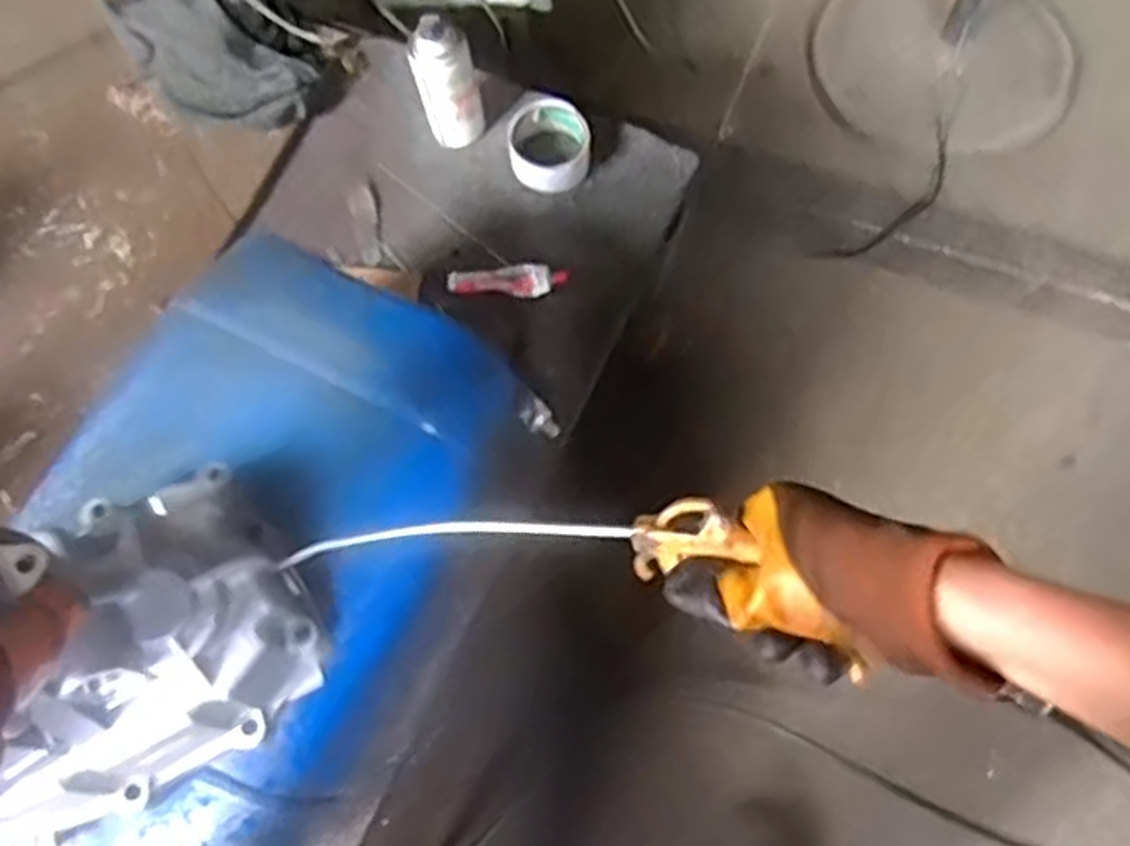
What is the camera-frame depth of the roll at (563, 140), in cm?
103.4
